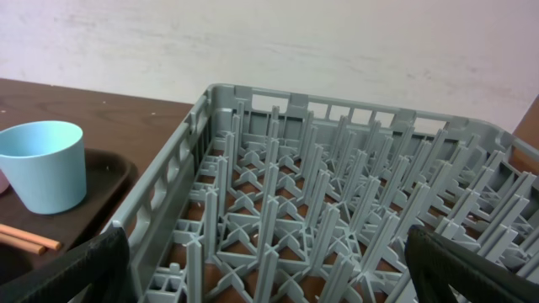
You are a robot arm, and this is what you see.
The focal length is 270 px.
(1) is the light-blue cup seen at (42, 164) more right than the gripper fingers
Write 1 for yes and 0 for no.
Solution: 0
(2) The rack seen at (338, 194) - right of the hand or not? Write 1 for yes and 0 for no.
Solution: 1
(3) Estimate the distance from the camera to the light-blue cup seen at (42, 164).
Solution: Its depth is about 258mm.
